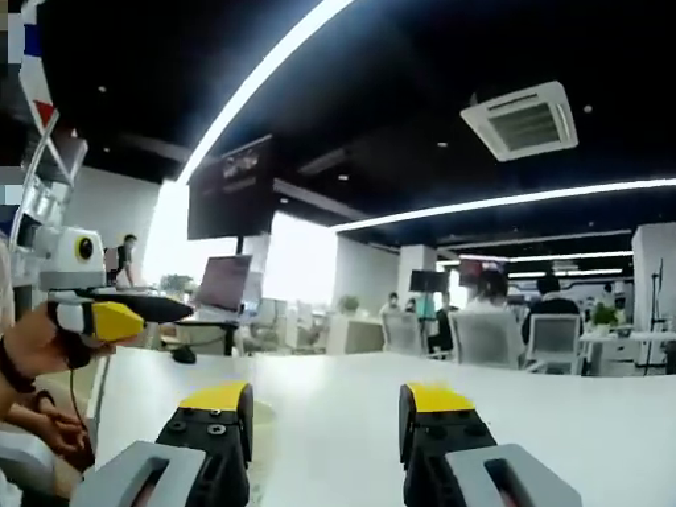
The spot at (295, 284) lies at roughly 568 cm from the camera.
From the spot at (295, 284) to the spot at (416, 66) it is 465 cm.
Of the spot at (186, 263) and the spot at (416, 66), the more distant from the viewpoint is the spot at (186, 263).
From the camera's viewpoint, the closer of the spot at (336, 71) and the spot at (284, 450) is the spot at (284, 450).
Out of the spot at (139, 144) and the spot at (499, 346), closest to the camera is the spot at (499, 346).
